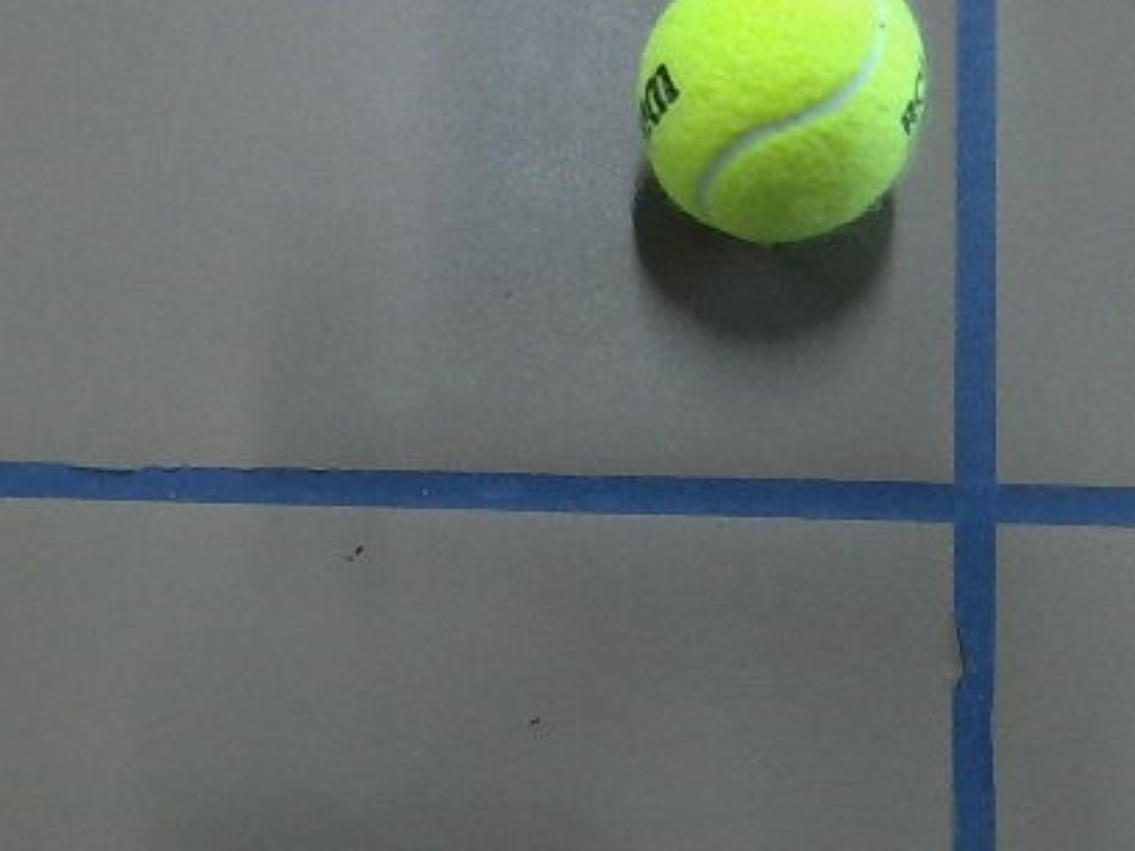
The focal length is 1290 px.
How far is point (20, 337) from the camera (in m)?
0.36
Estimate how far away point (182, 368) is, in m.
0.36
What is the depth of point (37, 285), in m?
0.36
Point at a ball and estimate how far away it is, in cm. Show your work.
Location: (780, 93)
Edges: (638, 93), (924, 93)
Apparent span = 924 - 638 = 286 px
True span ≈ 6.4 cm
Depth = focal length · true span / apparent span = 1290 · 6.4 / 286 = 28.9 cm
